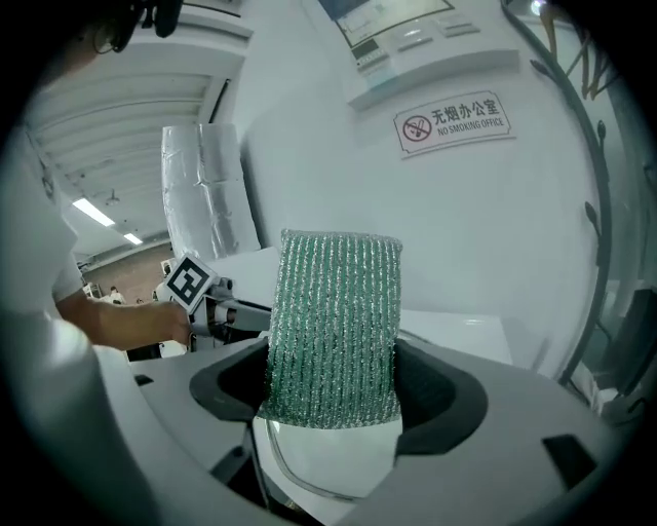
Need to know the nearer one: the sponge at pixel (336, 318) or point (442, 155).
The sponge at pixel (336, 318)
